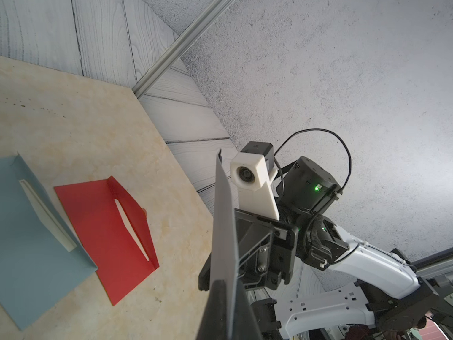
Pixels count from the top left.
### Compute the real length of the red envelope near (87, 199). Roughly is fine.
0.22 metres.

